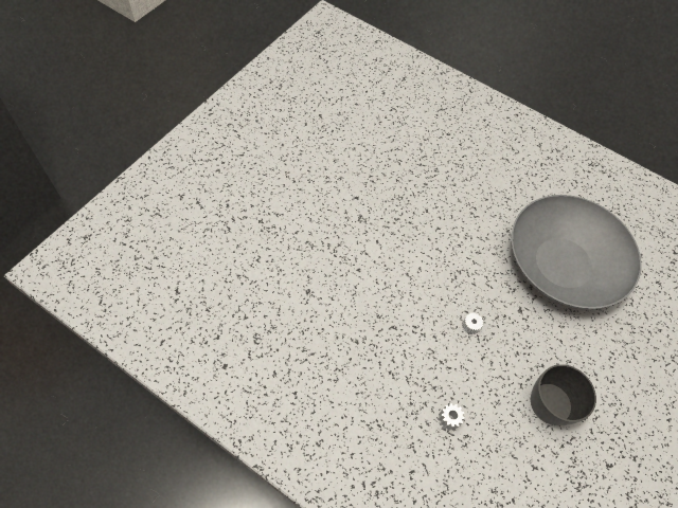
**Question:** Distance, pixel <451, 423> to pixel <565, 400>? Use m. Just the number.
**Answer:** 0.164

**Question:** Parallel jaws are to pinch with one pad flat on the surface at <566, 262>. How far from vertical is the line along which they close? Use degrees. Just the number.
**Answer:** 0

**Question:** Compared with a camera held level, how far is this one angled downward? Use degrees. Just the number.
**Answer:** 60

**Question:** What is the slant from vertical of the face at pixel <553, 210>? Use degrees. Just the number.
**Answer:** 48

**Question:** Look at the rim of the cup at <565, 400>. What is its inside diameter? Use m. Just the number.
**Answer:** 0.067

